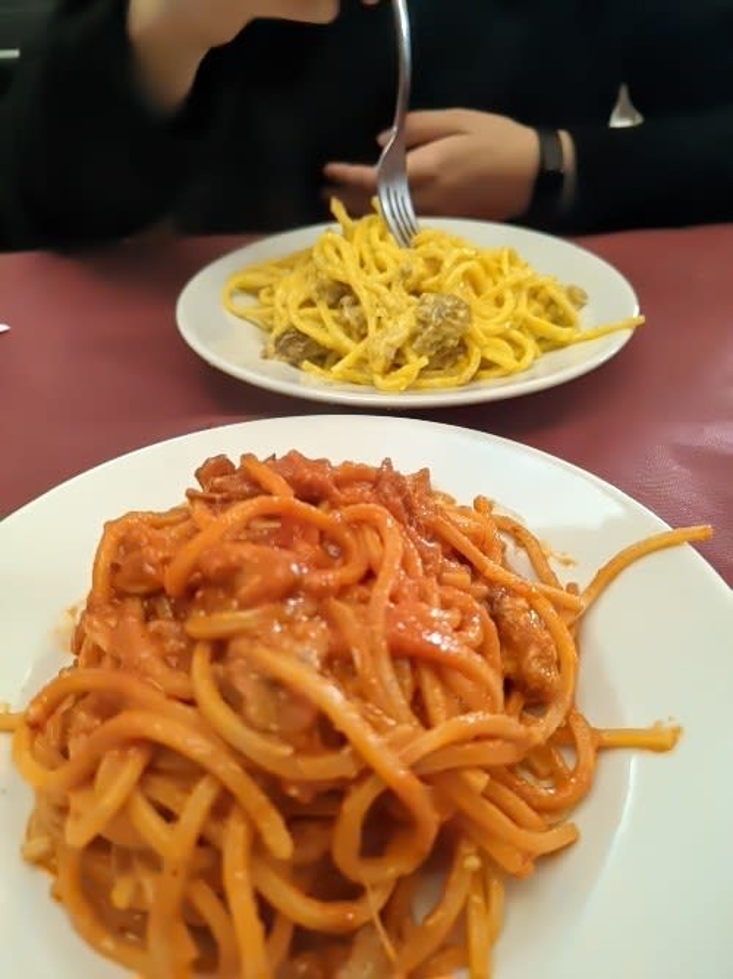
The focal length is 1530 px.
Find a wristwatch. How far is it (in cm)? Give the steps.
Location: (549, 176)
Opposite edges: (544, 220), (553, 129)
Apparent size = sqrt((553 - 544)**2 + (220 - 129)**2) = 91 px
Real size ~ 6.5 cm
Depth = focal length * real size / apparent size = 1530 * 6.5 / 91 = 109.3 cm
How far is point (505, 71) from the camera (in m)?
1.157
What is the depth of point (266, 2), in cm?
90.3
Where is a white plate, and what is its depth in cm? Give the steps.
Location: (282, 377)
Opposite edges: (181, 333), (638, 311)
Apparent size = sqrt((638 - 181)**2 + (333 - 311)**2) = 458 px
Real size ~ 25.6 cm
Depth = focal length * real size / apparent size = 1530 * 25.6 / 458 = 85.5 cm
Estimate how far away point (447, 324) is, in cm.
82.3
